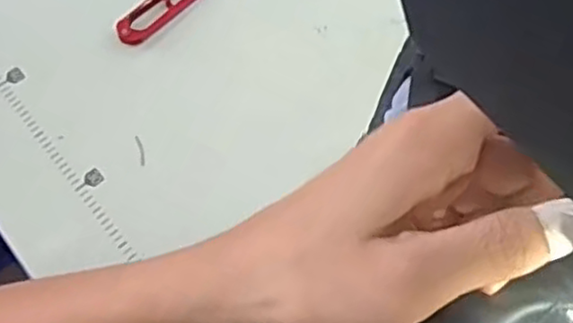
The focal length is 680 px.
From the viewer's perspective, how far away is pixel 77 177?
46.1cm

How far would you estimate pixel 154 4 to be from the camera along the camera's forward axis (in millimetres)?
508

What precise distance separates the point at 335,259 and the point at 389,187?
0.095ft

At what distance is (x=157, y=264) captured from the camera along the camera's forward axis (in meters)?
0.263

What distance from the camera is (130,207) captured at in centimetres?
46.2

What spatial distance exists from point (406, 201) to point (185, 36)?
32.0 cm

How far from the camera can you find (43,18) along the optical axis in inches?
20.27

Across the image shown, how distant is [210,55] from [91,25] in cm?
9.4

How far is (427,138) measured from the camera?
221 mm

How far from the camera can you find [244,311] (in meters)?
0.235

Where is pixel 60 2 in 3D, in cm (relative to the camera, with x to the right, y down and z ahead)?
(-17.0, -12.0, 51.7)

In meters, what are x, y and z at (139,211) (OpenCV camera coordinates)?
(-0.098, 0.033, 0.463)

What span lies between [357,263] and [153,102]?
0.299 meters

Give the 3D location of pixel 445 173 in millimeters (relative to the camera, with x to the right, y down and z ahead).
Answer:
(53, 4, 224)

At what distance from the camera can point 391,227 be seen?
0.219 m

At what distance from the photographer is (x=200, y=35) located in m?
0.501
